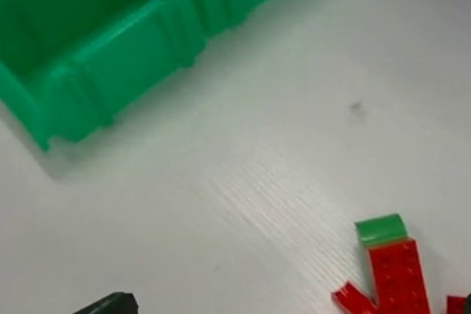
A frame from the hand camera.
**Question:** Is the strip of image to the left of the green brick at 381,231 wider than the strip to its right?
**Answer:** Yes.

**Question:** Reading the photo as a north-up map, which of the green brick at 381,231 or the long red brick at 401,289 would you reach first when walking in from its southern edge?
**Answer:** The long red brick.

